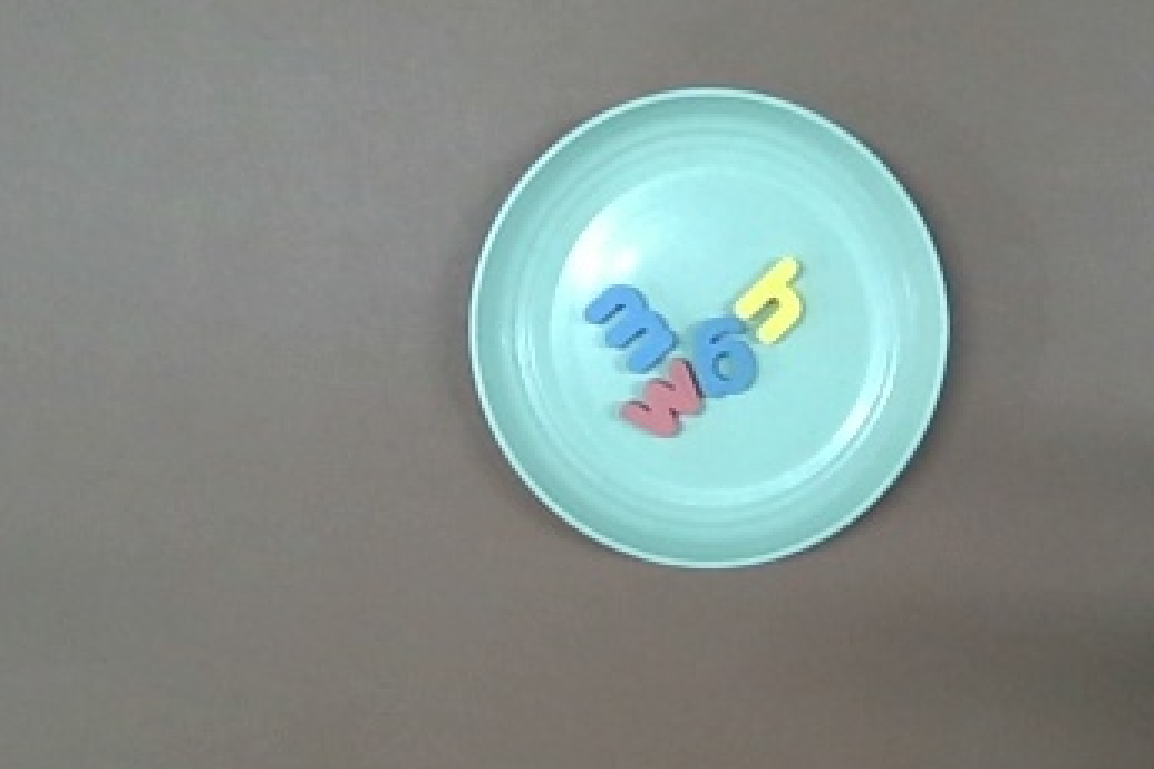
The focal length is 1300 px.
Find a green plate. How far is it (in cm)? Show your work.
Position in the image: (670, 198)
Opposite edges: (710, 91), (710, 566)
Size in pixels = 566 - 91 = 475 px
Real size ≈ 19.9 cm
Distance = focal length * real size / size in pixels = 1300 * 19.9 / 475 = 54.5 cm
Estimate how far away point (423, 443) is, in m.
0.57
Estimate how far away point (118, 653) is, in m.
0.59
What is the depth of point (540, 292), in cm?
55.6
